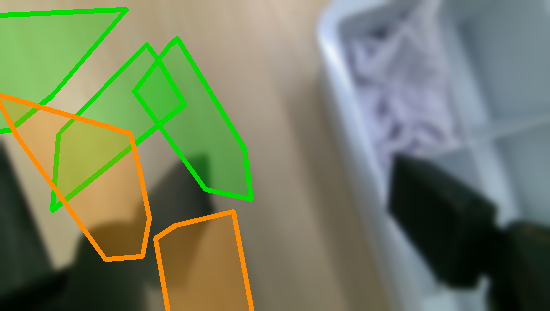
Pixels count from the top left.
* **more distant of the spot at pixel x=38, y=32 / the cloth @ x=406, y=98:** spot at pixel x=38, y=32
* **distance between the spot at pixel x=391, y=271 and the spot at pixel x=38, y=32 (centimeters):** 27.3
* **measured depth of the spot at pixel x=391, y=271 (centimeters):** 12.5
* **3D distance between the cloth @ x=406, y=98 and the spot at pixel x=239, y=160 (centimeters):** 11.6
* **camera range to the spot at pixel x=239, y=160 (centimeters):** 20.5
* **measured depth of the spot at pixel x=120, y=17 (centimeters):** 20.1
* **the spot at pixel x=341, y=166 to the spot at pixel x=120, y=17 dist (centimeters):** 19.2
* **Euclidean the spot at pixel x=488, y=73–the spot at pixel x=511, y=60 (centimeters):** 2.1
